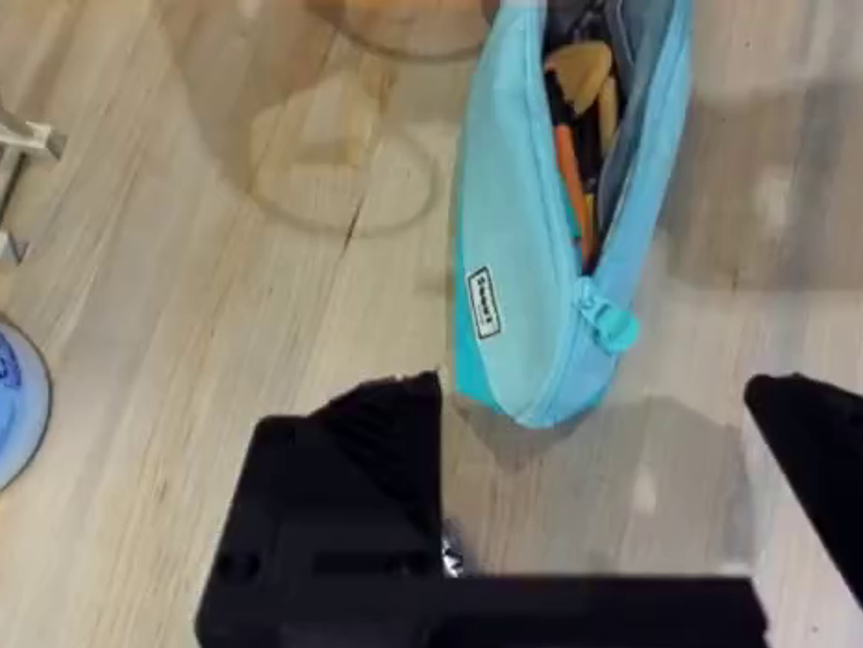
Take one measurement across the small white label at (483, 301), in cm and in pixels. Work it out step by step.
True size ~ 3.2 cm
Edge pixels: (477, 270), (490, 335)
Size in pixels = sqrt((490 - 477)**2 + (335 - 270)**2) = 66 px
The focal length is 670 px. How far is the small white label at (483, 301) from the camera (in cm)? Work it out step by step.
Distance = focal length * true size / size in pixels = 670 * 3.2 / 66 = 32.5 cm
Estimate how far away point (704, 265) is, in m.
0.364
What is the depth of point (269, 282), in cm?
38.0
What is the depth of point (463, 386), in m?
0.341
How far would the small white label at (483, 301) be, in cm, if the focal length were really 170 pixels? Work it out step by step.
Distance = focal length * true size / size in pixels = 170 * 3.2 / 66 = 8.2 cm
